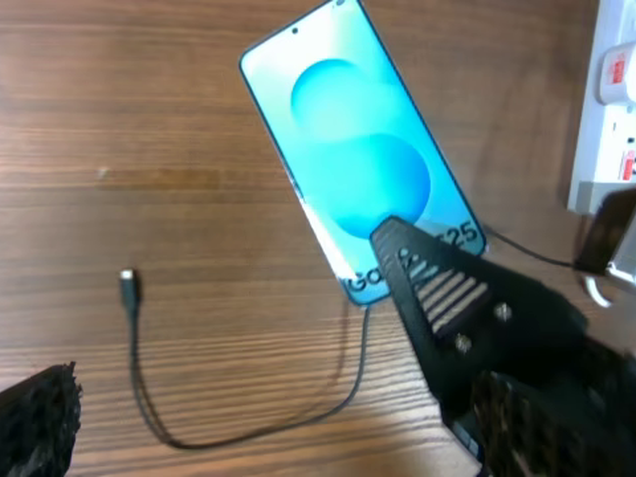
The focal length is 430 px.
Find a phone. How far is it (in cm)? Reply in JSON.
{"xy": [359, 153], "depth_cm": 20.3}
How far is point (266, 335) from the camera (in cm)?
36.5
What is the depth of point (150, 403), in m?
0.353
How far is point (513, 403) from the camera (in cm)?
8.6
